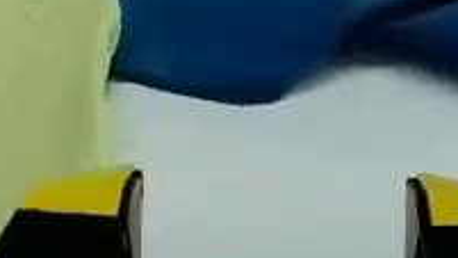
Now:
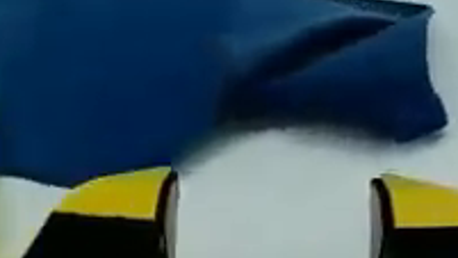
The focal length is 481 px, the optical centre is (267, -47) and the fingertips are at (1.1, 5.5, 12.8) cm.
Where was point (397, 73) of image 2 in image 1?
out of view
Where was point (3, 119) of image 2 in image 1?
[130, 34]
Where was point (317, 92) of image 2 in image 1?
[420, 39]
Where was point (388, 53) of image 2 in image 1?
out of view
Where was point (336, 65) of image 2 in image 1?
[438, 19]
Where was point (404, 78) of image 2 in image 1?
out of view
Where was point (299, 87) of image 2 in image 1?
[406, 33]
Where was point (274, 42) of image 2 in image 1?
out of view
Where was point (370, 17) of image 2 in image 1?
out of view
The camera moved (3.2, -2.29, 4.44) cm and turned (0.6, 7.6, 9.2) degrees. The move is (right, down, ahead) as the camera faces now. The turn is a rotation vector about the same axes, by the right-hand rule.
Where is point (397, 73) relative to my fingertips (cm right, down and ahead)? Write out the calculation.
In image 1: out of view, so can't triangulate
Estimated depth ≈ 17.9 cm
Right of the camera ≈ 5.1 cm
Down from the camera ≈ 4.7 cm
From the fingertips = (right, down, depth) - fingertips = (5.1, 4.7, 17.9) - (1.1, 5.5, 12.8) = (4.0, -0.8, 5.1) cm
Between the fingers? no
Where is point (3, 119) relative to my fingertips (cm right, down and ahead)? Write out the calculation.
In image 1: (130, 34)
Lens distortion: too large to triangulate
Estimated depth ≈ 22.2 cm
Right of the camera ≈ -14.3 cm
Down from the camera ≈ 9.0 cm
From the fingertips = (right, down, depth) - fingertips = (-14.3, 9.0, 22.2) - (1.1, 5.5, 12.8) = (-15.4, 3.5, 9.4) cm
Between the fingers? no
